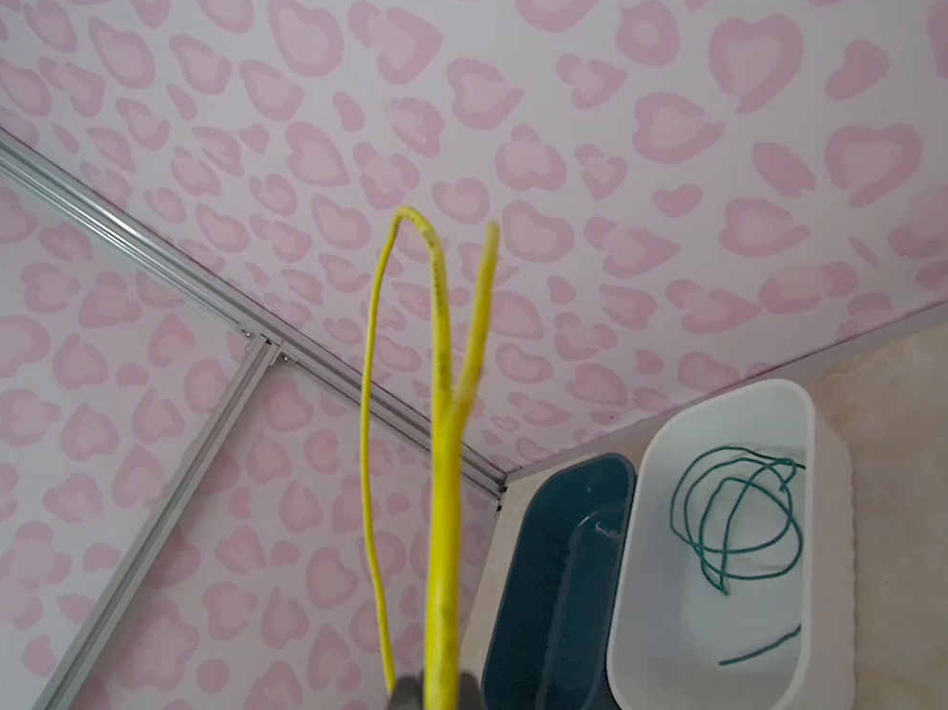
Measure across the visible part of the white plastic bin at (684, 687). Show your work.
Real size ~ 16.7 cm
Opposite edges: (622, 565), (852, 565)
Size in pixels = 852 - 622 = 230 px
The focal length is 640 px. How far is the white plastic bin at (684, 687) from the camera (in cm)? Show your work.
Depth = focal length * real size / size in pixels = 640 * 16.7 / 230 = 46.5 cm
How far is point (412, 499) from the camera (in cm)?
93.1
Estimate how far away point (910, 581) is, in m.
0.400
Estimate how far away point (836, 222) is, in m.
0.490
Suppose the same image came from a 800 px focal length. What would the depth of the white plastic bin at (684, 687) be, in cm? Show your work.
Depth = focal length * real size / size in pixels = 800 * 16.7 / 230 = 58.1 cm
